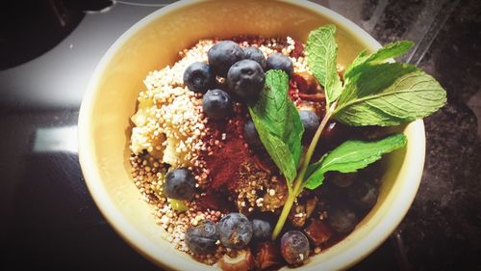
**Question:** Along whichever side is longest, how long is the mint leaf located at (278,123) (cm)? Roughly is fine.
**Answer:** 4

**Question:** need width of the mint sprig located at (343,105)
Give it in cm. Roughly is fine.
**Answer:** 6

**Question:** distance camera the blueberry located at (246,79)
Give it in cm. Roughly is fine.
**Answer:** 24

**Question:** how long is the thing, the mint stem located at (301,174)
Give it in cm. Roughly is fine.
**Answer:** 6

**Question:** With the gripper opened to 2.9 cm, will the blueberry located at (246,79) fit between the fingers? Answer yes or no.
**Answer:** yes

